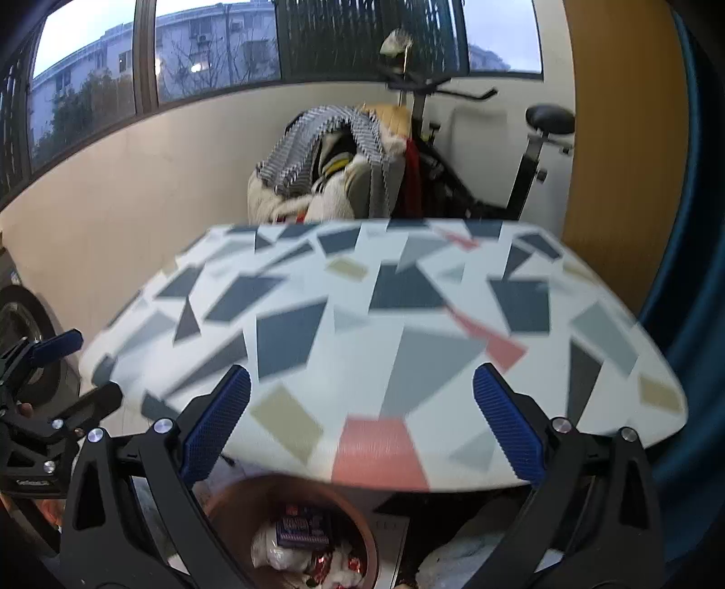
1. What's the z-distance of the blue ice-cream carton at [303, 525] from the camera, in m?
About 0.358 meters
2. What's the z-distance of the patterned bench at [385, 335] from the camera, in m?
About 0.345 meters
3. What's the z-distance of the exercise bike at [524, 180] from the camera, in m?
About 0.841 meters
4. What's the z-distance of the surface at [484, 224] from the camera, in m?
About 0.623 meters
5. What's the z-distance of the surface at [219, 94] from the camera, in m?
About 0.915 meters
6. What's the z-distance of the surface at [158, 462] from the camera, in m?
About 0.047 meters
